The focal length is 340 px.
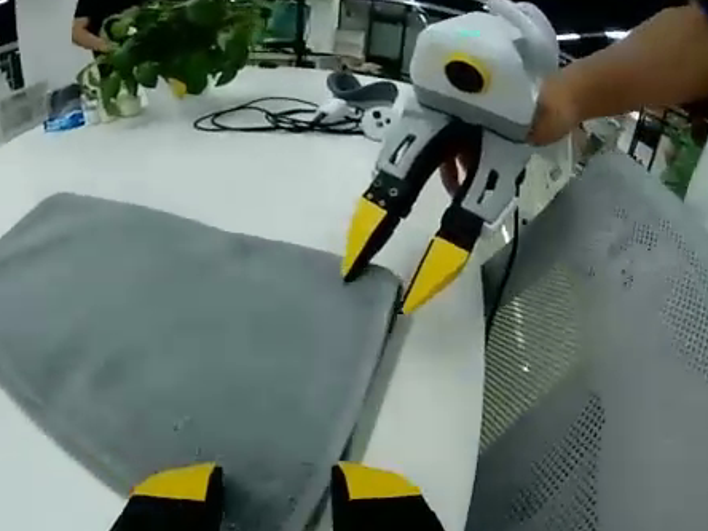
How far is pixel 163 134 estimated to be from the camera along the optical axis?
48.5cm

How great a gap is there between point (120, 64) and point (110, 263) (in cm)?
51.3

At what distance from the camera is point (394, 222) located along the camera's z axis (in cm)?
21.2

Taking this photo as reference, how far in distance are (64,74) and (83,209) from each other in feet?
9.31

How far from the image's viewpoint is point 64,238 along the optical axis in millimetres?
210

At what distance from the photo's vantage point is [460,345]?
21.7 centimetres

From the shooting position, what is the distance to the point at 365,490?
82 millimetres

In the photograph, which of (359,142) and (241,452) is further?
(359,142)

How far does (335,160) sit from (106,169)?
1.048ft

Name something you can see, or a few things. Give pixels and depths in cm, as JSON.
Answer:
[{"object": "towel", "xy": [166, 340], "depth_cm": 16.1}]

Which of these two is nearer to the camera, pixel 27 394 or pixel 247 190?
pixel 27 394

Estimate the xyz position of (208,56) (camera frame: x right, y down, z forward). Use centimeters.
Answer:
(-23.2, -38.5, 48.0)

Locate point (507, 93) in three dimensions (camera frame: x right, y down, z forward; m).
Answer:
(0.087, -0.095, 0.153)

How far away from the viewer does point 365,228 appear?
20.3 cm

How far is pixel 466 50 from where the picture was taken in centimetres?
14.7

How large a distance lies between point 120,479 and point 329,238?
23.3 centimetres

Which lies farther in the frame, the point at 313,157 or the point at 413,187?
the point at 313,157

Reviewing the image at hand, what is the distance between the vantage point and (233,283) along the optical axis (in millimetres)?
201
